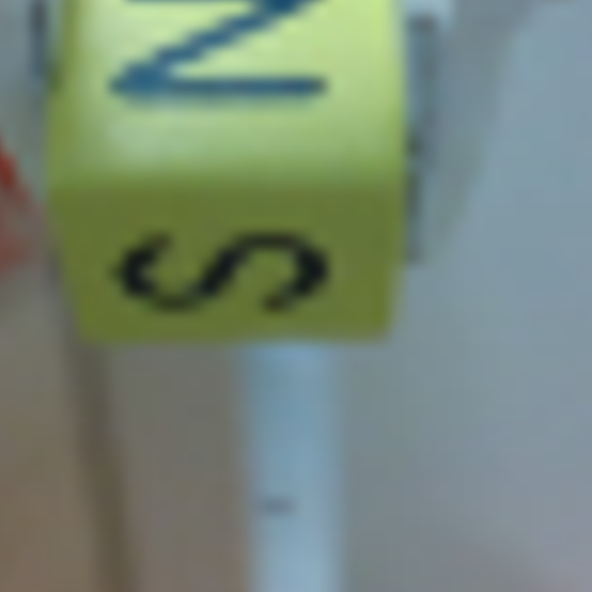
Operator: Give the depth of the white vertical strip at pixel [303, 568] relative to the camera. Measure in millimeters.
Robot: 597 millimeters
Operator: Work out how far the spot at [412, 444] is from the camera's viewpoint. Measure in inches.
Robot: 15.4 inches
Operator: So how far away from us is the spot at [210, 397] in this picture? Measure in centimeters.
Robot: 33.9 centimeters
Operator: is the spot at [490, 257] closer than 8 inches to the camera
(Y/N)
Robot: N
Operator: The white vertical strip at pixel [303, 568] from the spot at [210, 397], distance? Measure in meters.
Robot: 0.270 meters
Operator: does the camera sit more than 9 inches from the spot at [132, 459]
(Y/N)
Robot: Y
